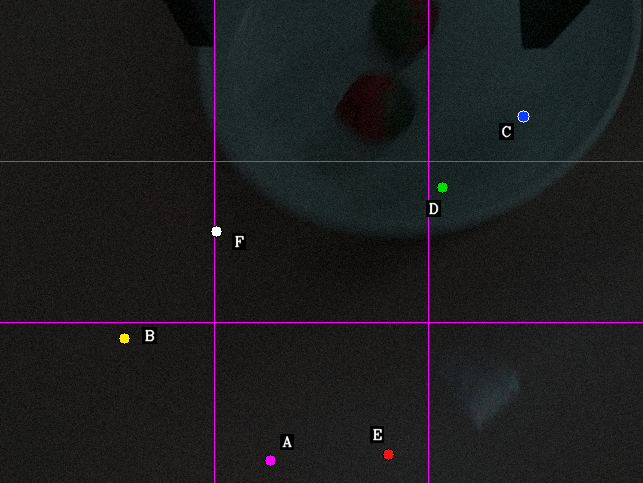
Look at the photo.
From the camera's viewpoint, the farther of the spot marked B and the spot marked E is the spot marked B.
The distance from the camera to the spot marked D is 22.5cm.
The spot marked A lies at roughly 22.9cm from the camera.
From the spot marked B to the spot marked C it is 21.6cm.
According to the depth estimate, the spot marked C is 22.6cm from the camera.
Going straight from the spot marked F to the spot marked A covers 10.9cm.
